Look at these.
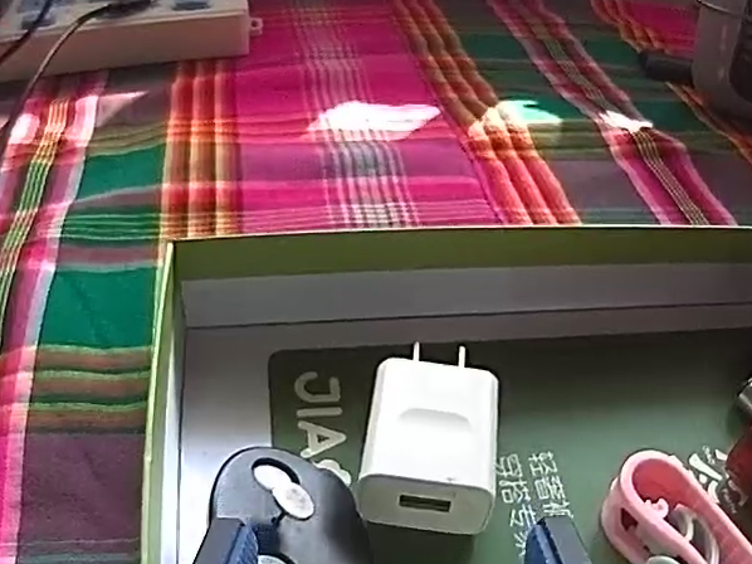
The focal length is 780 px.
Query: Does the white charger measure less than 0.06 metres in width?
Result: yep
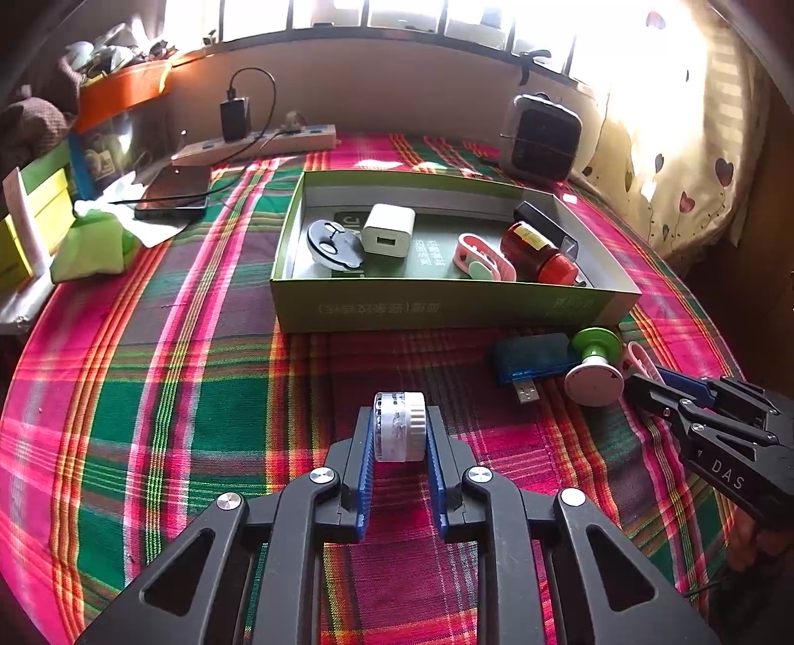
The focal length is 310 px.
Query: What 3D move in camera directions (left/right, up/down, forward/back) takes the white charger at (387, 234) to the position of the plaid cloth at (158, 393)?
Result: 0.116 metres left, then 0.096 metres down, then 0.071 metres back
